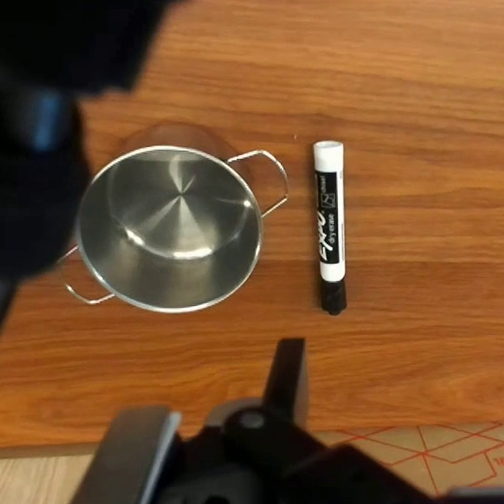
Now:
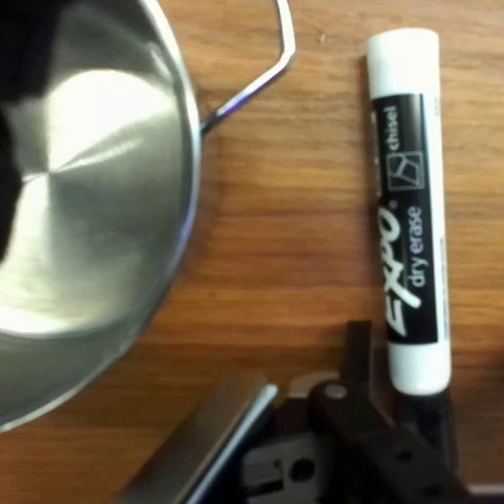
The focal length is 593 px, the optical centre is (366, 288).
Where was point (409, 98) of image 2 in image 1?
[330, 173]
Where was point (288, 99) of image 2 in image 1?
[279, 163]
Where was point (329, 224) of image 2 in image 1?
[296, 212]
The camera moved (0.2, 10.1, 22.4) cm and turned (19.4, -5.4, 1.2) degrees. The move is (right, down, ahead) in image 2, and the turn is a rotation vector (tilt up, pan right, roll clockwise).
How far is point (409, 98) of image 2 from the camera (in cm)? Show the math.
Match in image 1: (330, 173)
Lens distortion: small
Corrected for the turn = (330, 173) rotated by (-19.4, 5.4, -1.2) degrees = (386, 376)
Shift in y = 376 - 98 = 278 px
Pixels from centre = 376 - 288 = 88 px
Depth = (focal length × move down - pixels from centre × move ahead) / shift = (593 × 10.1 - 88 × 22.4) / 278 = (5989.3 - 1971.2) / 278 = 4018.1 / 278 = 14.5 cm
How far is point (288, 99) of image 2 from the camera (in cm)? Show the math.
Match in image 1: (279, 163)
Lens distortion: small
Corrected for the turn = (279, 163) rotated by (-19.4, 5.4, -1.2) degrees = (336, 368)
Shift in y = 368 - 99 = 269 px
Pixels from centre = 368 - 288 = 80 px
Depth = (focal length × move down - pixels from centre × move ahead) / shift = (593 × 10.1 - 80 × 22.4) / 269 = (5989.3 - 1792) / 269 = 4197.3 / 269 = 15.6 cm
